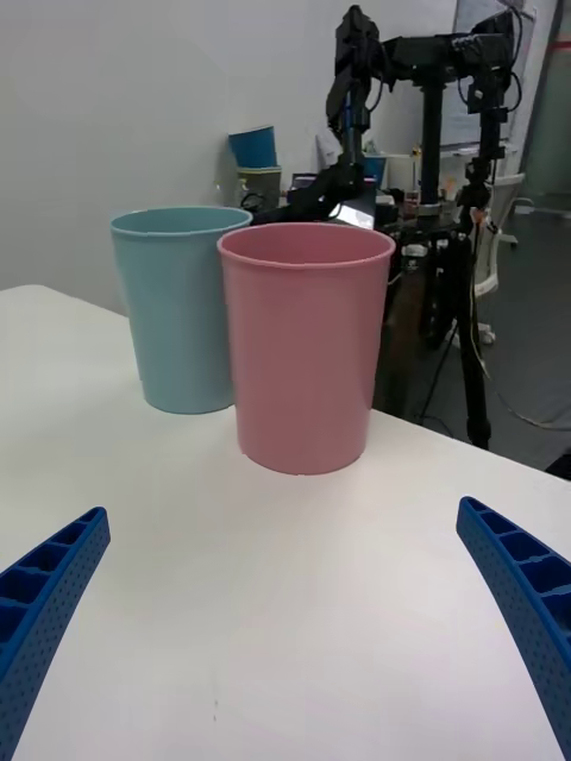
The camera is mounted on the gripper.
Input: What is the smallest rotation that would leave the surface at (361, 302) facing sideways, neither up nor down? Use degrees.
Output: 5 degrees.
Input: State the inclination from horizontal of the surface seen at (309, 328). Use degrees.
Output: 88 degrees.
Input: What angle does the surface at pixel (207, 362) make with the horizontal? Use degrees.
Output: 89 degrees.
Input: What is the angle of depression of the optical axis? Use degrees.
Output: 30 degrees.
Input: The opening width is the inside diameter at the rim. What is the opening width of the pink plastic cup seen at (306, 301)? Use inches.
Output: 6.0 inches.
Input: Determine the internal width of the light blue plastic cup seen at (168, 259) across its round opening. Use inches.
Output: 6.0 inches.
